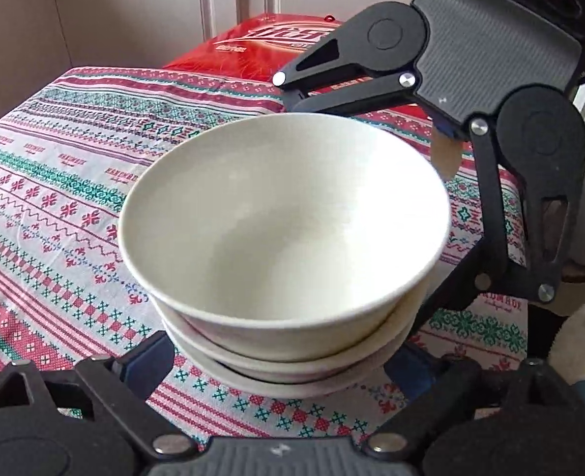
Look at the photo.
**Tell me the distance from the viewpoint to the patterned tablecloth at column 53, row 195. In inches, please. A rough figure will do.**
about 10 in

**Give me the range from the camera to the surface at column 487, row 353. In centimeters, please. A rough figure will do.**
about 18 cm

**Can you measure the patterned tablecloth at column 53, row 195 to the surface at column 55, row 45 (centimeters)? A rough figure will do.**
about 101 cm

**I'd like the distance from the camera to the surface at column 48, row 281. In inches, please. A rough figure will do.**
about 8 in

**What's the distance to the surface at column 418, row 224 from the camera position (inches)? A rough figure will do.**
about 5 in

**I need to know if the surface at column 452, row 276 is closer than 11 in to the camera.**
yep

